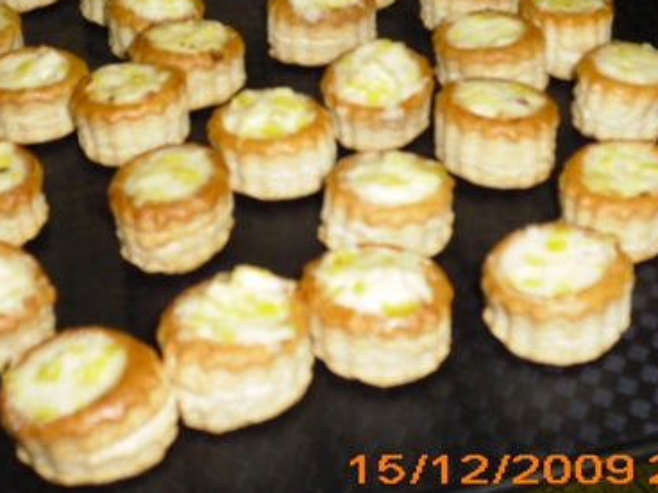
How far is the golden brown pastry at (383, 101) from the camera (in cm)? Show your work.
Opposite edges: (319, 87), (433, 87)
Real size ≈ 4.6 cm
Size in pixels = 433 - 319 = 114 px
Focal length ≈ 1110 px
Depth = focal length × real size / size in pixels = 1110 × 4.6 / 114 = 44.8 cm
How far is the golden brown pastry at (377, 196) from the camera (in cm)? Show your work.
Opposite edges: (320, 212), (453, 212)
Real size ≈ 5.0 cm
Size in pixels = 453 - 320 = 133 px
Depth = focal length × real size / size in pixels = 1110 × 5.0 / 133 = 41.7 cm
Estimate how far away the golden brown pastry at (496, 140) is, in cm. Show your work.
Opposite edges: (434, 132), (557, 132)
Real size ≈ 4.8 cm
Size in pixels = 557 - 434 = 123 px
Depth = focal length × real size / size in pixels = 1110 × 4.8 / 123 = 43.3 cm
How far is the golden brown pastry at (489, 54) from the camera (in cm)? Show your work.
Opposite edges: (432, 44), (545, 51)
Real size ≈ 4.9 cm
Size in pixels = √((545 - 432)² + (51 - 44)²) = 113 px
Depth = focal length × real size / size in pixels = 1110 × 4.9 / 113 = 48.1 cm
